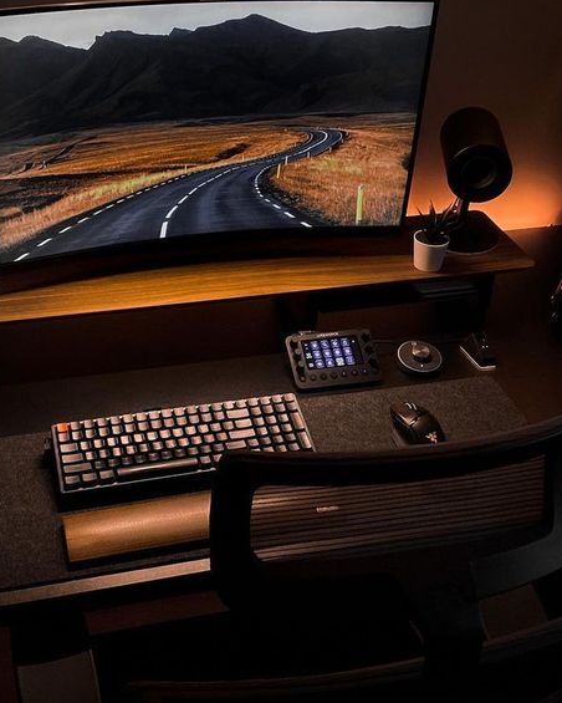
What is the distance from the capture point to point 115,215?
1780 mm

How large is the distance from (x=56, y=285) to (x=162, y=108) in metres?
0.39

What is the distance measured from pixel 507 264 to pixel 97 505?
98 cm

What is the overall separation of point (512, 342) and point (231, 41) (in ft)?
2.63

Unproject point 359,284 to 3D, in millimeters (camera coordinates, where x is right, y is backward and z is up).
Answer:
(154, -1887, 131)

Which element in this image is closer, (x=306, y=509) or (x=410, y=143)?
(x=306, y=509)

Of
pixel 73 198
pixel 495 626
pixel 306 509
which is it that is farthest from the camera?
pixel 495 626

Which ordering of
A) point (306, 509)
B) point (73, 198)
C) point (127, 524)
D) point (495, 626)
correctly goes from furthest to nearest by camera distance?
point (495, 626), point (73, 198), point (127, 524), point (306, 509)

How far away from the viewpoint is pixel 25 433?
163 cm

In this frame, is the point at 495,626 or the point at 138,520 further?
the point at 495,626

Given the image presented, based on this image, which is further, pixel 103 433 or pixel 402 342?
pixel 402 342

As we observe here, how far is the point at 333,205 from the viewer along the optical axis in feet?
6.27

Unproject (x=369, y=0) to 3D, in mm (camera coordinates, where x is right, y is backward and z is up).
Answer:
(156, -1687, 617)

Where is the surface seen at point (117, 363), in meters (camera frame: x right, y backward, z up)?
(-0.31, -1.83, -0.02)

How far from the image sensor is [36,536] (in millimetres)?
1439

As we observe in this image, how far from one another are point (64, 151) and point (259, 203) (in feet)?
1.30

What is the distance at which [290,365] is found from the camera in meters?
1.79

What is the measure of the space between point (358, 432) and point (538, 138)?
0.94 m

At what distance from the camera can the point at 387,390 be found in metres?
1.79

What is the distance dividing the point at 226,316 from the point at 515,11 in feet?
2.89

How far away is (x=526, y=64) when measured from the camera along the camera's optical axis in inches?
82.6

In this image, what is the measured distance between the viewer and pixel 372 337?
1.90 m

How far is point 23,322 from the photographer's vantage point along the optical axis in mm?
1721
